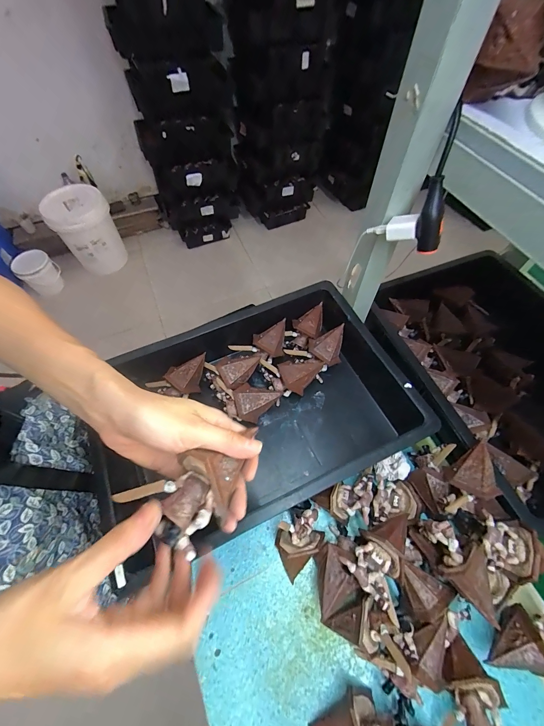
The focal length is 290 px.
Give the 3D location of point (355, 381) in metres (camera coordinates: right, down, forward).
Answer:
(0.151, 0.034, 0.530)

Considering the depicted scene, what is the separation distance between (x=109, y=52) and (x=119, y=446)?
5.268 ft

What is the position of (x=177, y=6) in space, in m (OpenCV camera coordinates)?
(-0.298, -1.124, 0.926)

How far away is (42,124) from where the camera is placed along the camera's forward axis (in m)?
1.282

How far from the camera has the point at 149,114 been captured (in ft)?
3.892

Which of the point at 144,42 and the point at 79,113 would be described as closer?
the point at 144,42

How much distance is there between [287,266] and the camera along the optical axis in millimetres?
1693

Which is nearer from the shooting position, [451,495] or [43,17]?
[451,495]

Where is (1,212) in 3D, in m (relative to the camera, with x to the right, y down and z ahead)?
(-1.351, -0.752, 1.465)

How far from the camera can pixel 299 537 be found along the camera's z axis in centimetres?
38.5

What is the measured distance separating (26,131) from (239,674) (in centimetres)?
197.3

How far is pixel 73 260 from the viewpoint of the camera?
160.5 cm

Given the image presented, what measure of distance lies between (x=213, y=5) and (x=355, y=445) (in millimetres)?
1647

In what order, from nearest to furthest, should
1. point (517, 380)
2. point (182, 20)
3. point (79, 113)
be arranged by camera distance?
1. point (517, 380)
2. point (182, 20)
3. point (79, 113)

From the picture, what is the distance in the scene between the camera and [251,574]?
1.327ft

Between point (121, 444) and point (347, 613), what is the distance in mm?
338

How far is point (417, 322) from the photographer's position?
1.949 feet

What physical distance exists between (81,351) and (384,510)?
1.337ft

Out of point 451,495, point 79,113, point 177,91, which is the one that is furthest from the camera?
point 79,113

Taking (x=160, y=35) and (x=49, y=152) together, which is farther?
(x=49, y=152)

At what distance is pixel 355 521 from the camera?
43.6cm

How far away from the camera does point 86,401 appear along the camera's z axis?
0.226m

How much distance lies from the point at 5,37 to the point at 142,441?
1.737 meters
